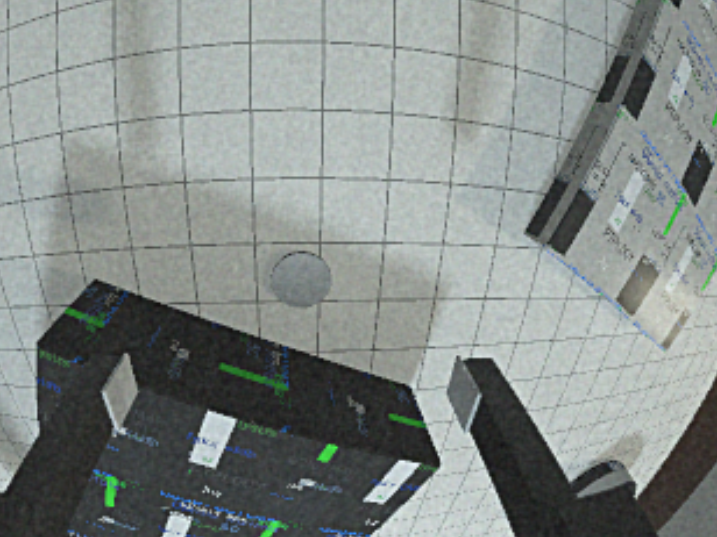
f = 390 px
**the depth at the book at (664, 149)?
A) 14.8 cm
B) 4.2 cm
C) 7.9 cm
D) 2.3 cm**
A

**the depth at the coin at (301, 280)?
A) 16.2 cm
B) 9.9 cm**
A

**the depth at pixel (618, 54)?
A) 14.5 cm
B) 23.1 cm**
A

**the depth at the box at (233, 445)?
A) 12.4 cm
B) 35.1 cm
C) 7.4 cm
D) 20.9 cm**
A

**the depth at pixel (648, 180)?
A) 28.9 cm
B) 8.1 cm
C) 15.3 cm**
C

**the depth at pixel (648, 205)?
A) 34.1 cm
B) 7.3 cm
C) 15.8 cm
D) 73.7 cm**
C

